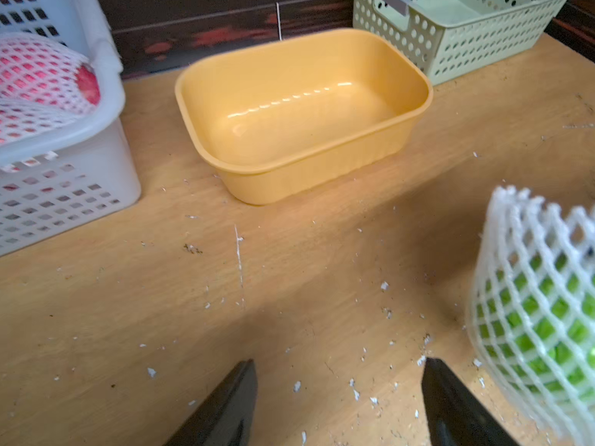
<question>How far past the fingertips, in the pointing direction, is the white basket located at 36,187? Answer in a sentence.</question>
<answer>In the pointing direction, the distance still to close between the jaws and the white basket located at 36,187 is 10.8 cm.</answer>
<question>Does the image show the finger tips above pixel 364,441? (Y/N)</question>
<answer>Y.</answer>
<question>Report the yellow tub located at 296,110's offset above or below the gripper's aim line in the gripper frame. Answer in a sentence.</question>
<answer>For the arm to point straight at the yellow tub located at 296,110, its up/down shift in the gripper's own frame is 6.5 cm up.</answer>
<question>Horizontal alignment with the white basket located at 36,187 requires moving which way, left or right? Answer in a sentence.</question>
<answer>To center on the white basket located at 36,187, the arm must translate left.</answer>
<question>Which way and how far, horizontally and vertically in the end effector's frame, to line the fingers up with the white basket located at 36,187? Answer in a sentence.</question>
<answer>Aligning the claw with the white basket located at 36,187 in the end effector's frame takes 20.7 cm to the left and 3.1 cm up.</answer>
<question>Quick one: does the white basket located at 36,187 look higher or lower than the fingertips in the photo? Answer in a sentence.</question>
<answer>In the photo, the white basket located at 36,187 appears higher than the fingertips.</answer>
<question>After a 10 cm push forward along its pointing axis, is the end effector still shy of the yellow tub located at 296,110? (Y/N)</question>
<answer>Y</answer>
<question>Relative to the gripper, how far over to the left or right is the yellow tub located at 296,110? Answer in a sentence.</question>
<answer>Measured left/right from the fingertips, the yellow tub located at 296,110 sits 4.8 cm to the left.</answer>
